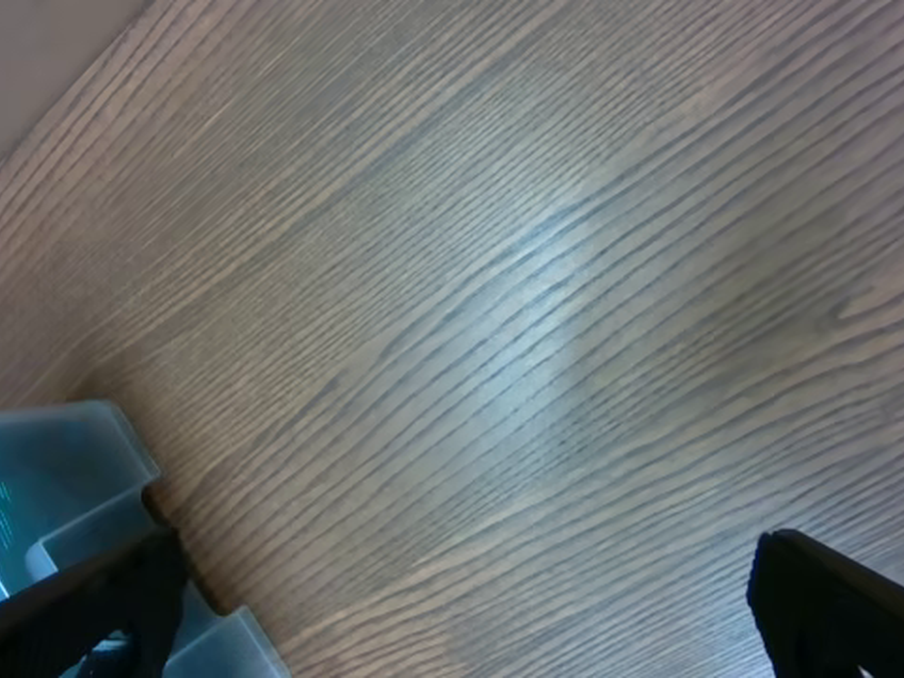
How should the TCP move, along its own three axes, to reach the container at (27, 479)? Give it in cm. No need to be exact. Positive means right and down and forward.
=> -24, 14, 20
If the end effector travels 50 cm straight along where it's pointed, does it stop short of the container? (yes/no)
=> no
